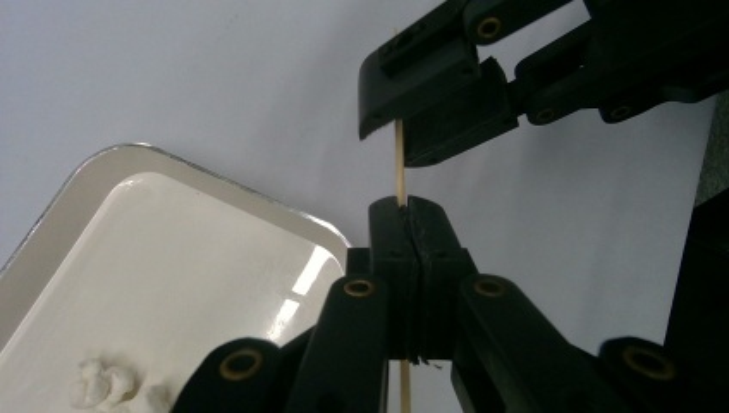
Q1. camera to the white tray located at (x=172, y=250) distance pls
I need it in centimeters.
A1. 18.0

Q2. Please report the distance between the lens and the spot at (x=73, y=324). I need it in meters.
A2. 0.172

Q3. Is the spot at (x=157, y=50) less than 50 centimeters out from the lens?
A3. yes

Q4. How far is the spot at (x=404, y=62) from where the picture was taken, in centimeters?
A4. 10.5

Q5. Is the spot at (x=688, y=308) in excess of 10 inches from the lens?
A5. no

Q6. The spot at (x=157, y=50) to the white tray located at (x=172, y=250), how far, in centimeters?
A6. 12.1

